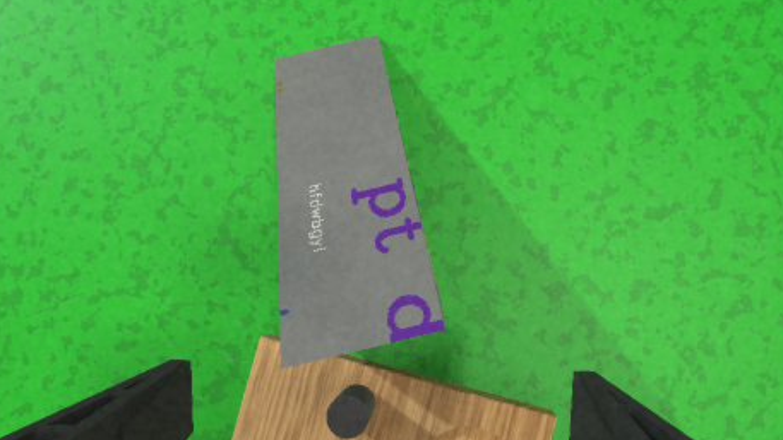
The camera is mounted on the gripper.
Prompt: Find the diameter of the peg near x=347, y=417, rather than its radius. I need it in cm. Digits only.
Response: 1.4

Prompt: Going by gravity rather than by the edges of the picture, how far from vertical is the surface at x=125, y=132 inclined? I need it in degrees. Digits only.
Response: 90

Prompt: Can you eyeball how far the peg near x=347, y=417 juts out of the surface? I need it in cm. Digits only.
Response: 2.5

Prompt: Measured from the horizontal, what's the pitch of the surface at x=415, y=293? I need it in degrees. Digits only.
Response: 39

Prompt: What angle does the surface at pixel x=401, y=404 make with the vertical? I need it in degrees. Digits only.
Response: 90

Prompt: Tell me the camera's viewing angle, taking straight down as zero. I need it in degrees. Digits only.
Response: 7

